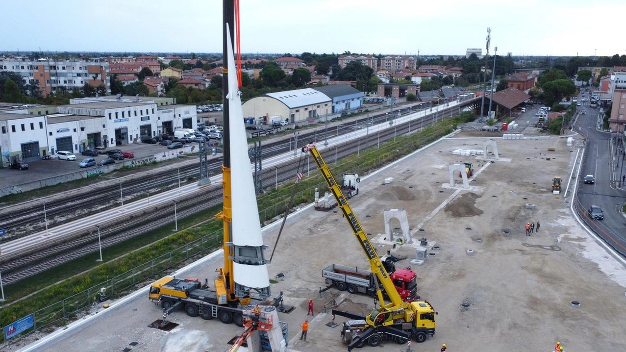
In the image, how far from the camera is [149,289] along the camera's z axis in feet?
84.5

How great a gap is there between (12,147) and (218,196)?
2538cm

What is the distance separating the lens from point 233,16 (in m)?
20.7

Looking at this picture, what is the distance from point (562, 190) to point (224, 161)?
1471 inches

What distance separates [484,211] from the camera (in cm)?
4126

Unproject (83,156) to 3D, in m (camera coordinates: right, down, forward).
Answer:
(-26.93, -2.27, 59.46)

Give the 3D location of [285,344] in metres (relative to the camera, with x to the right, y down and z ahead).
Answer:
(-1.08, 6.65, 20.00)

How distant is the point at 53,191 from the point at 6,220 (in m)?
7.99

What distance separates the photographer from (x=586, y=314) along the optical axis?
24.2 metres

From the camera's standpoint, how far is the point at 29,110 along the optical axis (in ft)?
220

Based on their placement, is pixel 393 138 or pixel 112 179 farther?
pixel 393 138

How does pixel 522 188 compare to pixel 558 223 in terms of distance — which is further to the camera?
pixel 522 188

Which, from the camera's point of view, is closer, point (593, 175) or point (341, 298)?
point (341, 298)

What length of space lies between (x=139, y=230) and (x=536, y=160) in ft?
158

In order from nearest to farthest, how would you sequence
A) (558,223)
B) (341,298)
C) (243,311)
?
(243,311) → (341,298) → (558,223)

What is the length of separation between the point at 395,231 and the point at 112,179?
2888 cm

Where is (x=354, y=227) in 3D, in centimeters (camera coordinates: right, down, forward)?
(181, 228, 2231)

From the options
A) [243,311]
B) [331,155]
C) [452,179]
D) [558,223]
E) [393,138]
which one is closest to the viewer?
[243,311]

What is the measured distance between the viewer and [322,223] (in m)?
37.5

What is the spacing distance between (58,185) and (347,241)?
94.4ft

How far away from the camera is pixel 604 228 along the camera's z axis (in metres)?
37.8

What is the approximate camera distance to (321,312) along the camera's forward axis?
24141 mm

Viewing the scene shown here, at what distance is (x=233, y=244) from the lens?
2170 cm
